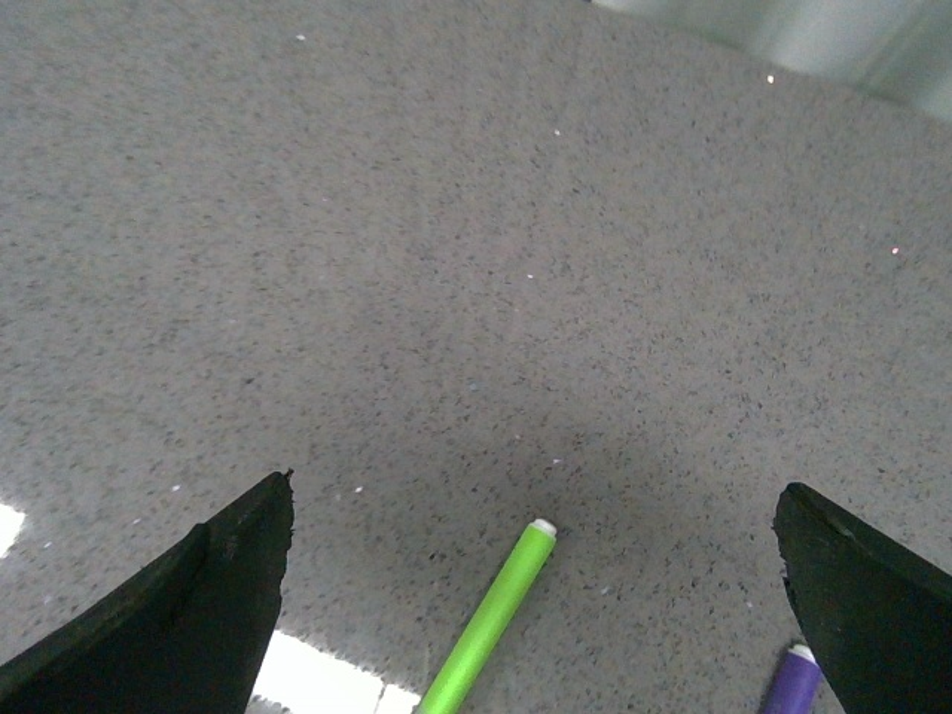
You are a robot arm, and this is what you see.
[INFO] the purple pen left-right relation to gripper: right
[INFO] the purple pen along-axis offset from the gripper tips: 9 centimeters
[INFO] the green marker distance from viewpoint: 27 centimeters
